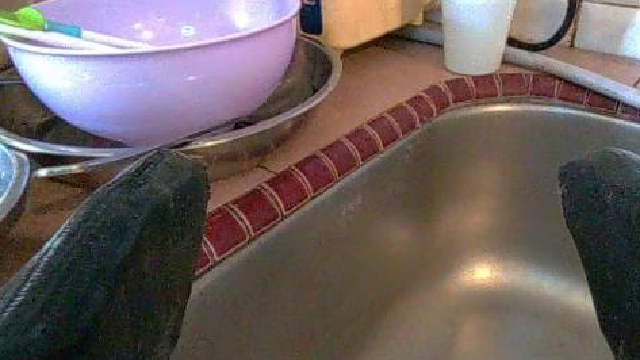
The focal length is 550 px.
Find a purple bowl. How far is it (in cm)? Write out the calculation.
Pixel: (200, 79)
Endpoints: (27, 81), (294, 42)
Span in pixels = sqrt((294 - 27)^2 + (81 - 42)^2) = 270 px
Actual span: about 12.0 cm
Depth = focal length * actual span / span in pixels = 550 * 12.0 / 270 = 24.4 cm
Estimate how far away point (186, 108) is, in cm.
23.3
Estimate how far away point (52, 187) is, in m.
0.238
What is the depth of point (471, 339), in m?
0.349
